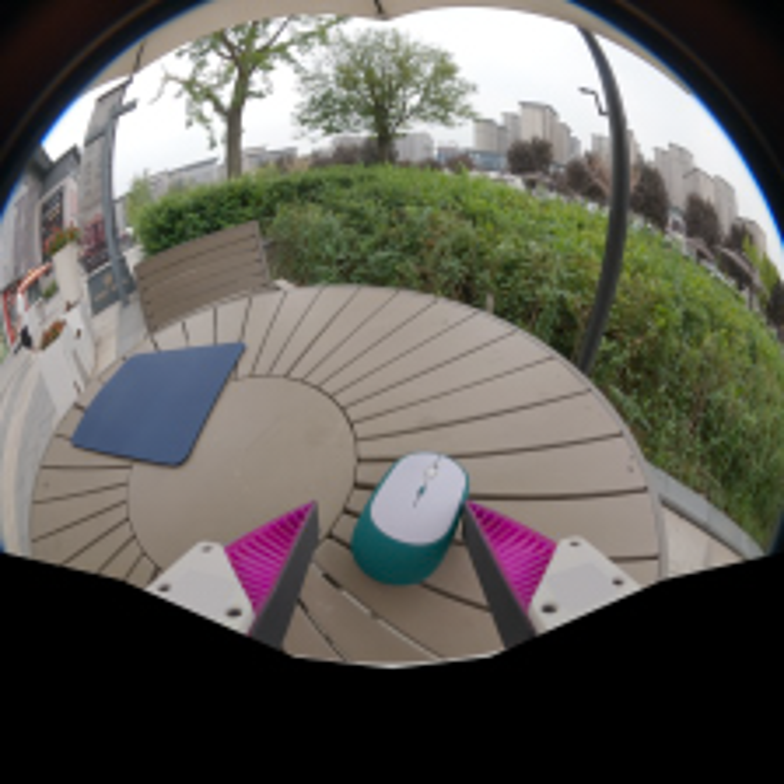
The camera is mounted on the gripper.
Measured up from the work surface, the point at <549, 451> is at 0 mm.
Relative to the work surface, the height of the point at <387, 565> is 32 mm.
